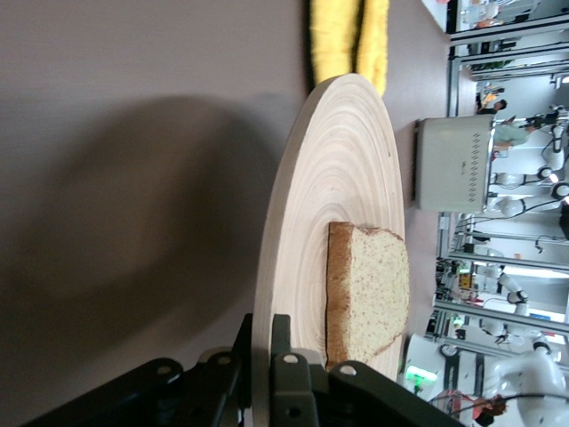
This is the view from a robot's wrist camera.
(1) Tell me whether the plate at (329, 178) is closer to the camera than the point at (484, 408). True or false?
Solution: true
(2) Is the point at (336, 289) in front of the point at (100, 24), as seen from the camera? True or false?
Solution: false
